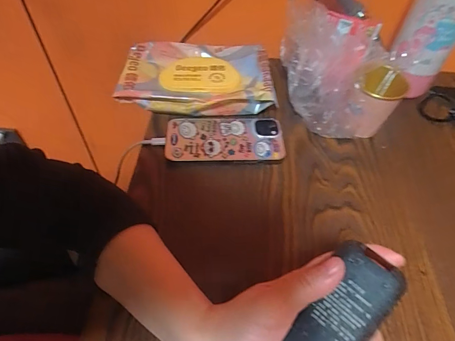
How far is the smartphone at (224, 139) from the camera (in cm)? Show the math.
Edge pixels: (165, 139), (283, 139)
Physical span across the view ~ 15.4 cm
Apparent span = 283 - 165 = 118 px
Focal length ~ 320 px
Depth = focal length * physical span / apparent span = 320 * 15.4 / 118 = 41.8 cm
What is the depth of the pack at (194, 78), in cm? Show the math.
Edge pixels: (114, 87), (275, 94)
Physical span across the view ~ 23.4 cm
Apparent span = sqrt((275 - 114)**2 + (94 - 87)**2) = 161 px
Depth = focal length * physical span / apparent span = 320 * 23.4 / 161 = 46.5 cm
